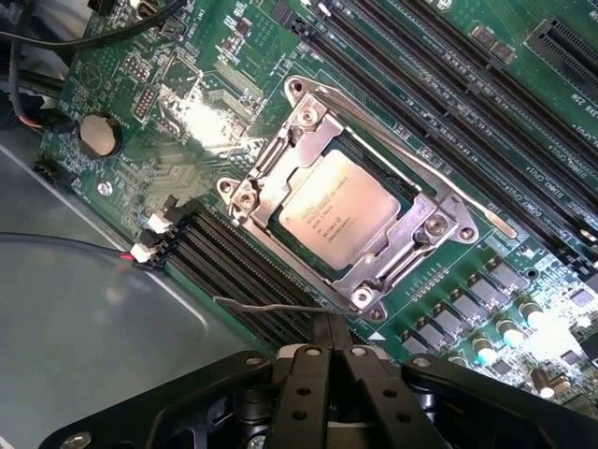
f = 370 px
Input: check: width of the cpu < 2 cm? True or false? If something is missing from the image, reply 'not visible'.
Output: false
